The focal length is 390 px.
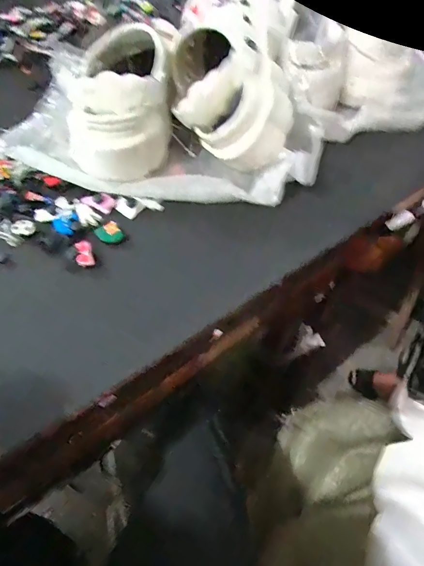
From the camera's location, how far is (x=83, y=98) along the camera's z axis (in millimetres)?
395

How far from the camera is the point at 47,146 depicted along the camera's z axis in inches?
17.63

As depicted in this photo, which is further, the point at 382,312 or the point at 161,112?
the point at 382,312

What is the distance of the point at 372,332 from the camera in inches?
44.35

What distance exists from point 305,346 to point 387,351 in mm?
603

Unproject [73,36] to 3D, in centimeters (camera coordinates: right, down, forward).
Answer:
(-23.9, -42.4, 66.3)

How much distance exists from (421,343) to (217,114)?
878mm

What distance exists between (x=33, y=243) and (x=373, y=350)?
1.045 metres

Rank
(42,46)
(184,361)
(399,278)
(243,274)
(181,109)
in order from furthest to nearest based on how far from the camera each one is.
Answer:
1. (399,278)
2. (42,46)
3. (243,274)
4. (181,109)
5. (184,361)

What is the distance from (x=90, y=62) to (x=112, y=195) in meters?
0.138

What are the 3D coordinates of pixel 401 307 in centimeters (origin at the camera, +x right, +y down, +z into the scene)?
(53.2, 7.0, 108.5)

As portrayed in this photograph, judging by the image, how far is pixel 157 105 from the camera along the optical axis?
0.389 metres

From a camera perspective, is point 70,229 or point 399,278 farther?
point 399,278

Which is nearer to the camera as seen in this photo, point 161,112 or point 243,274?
point 161,112

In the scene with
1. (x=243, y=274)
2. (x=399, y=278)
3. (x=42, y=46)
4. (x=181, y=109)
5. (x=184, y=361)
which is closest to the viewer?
(x=184, y=361)

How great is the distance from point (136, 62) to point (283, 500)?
2.219 ft

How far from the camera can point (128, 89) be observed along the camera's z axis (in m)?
0.371

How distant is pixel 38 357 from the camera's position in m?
0.387

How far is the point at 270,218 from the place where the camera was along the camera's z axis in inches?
20.50

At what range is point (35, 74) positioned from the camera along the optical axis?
0.599 metres

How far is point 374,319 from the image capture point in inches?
43.85

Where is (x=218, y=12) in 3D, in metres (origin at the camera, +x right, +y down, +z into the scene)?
(0.007, -0.298, 0.426)

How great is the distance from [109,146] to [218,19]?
18.6 cm
